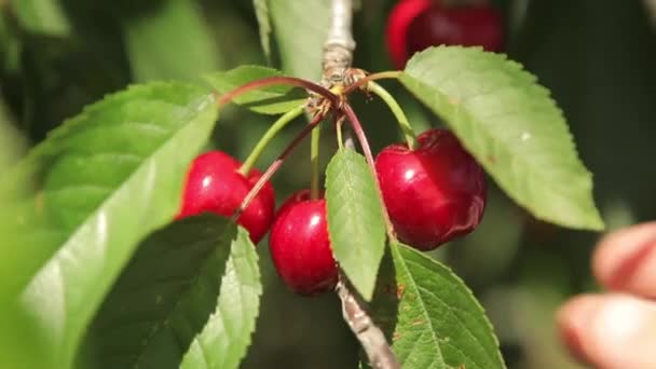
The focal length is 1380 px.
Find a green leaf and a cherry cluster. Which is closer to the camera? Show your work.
Green leaf: at (508, 128), depth ≈ 27.0 cm
Cherry cluster: at (301, 221), depth ≈ 29.8 cm
Comparison: 27.0 < 29.8
Closer: green leaf
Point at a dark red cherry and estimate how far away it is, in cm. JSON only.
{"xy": [432, 189], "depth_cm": 29.3}
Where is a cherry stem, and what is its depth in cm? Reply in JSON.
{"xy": [369, 161], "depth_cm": 29.2}
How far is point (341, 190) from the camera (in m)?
0.279
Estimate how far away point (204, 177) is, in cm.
30.4
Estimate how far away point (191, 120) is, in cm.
26.6
